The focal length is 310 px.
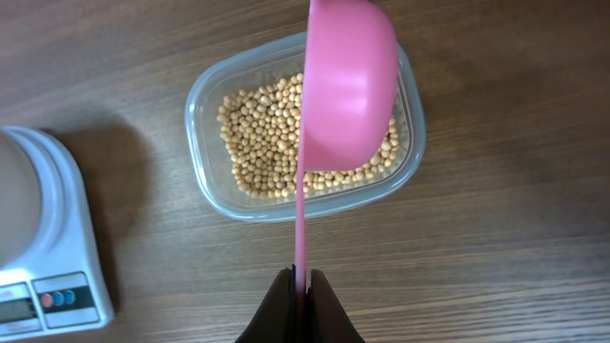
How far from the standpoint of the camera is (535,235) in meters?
0.25

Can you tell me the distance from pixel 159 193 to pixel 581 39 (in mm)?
387

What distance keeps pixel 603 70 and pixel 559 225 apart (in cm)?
12.4

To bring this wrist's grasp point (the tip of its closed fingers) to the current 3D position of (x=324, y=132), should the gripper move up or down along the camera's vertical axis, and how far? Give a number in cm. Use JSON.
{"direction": "up", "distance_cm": 4.8}

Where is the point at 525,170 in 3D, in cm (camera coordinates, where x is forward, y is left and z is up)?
(24.6, -18.0, 0.1)

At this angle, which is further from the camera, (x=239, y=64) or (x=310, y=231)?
(x=310, y=231)

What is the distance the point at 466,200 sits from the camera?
25.5 cm

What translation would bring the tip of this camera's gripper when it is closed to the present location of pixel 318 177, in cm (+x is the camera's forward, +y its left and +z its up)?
(15.0, -1.4, 3.0)

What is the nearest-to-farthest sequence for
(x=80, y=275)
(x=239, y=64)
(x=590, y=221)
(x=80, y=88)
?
(x=239, y=64) → (x=590, y=221) → (x=80, y=275) → (x=80, y=88)

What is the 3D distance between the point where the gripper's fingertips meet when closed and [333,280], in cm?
19.5

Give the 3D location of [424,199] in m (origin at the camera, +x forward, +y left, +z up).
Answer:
(0.261, -0.104, -0.024)

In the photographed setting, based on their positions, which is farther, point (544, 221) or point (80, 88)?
point (80, 88)

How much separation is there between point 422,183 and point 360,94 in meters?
0.18

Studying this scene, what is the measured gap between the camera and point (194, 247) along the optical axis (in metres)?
0.30

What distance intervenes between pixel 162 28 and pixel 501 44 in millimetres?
309

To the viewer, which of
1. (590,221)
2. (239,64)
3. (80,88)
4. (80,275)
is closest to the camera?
(239,64)

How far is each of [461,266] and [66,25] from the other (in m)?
0.46

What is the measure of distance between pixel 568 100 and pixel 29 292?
52.9cm

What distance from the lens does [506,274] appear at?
25.0 centimetres

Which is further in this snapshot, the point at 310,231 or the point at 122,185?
the point at 122,185

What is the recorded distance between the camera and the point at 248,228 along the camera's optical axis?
0.958 feet

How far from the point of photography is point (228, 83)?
22.7 cm

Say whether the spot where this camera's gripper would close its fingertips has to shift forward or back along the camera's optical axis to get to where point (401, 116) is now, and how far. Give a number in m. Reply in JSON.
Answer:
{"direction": "forward", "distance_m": 0.112}

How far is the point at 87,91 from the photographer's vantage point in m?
0.32

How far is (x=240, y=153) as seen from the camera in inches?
10.17

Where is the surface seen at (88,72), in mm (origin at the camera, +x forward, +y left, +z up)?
(323, 226, 104)

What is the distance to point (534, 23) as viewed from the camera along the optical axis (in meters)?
0.24
